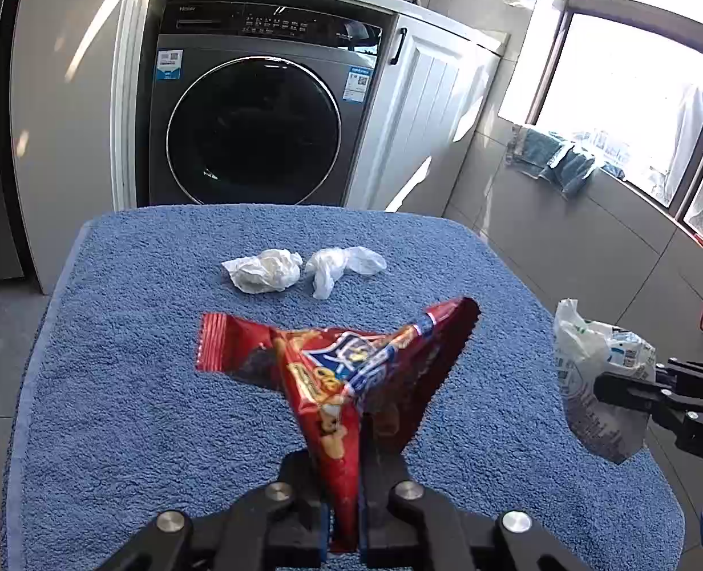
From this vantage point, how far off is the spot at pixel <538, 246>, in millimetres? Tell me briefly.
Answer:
The depth of the spot at pixel <538, 246> is 909 mm.
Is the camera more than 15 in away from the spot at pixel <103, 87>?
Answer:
yes
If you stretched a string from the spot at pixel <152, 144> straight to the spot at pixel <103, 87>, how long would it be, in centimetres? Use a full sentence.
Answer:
The direct distance between the spot at pixel <152, 144> and the spot at pixel <103, 87> works out to 23.3 cm.
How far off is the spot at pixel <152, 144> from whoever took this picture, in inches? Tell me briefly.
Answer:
The spot at pixel <152, 144> sits 31.0 in from the camera.
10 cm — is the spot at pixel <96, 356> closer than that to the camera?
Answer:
no
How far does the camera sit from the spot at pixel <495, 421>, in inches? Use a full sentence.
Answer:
Looking through the camera, the spot at pixel <495, 421> is about 10.4 in away.
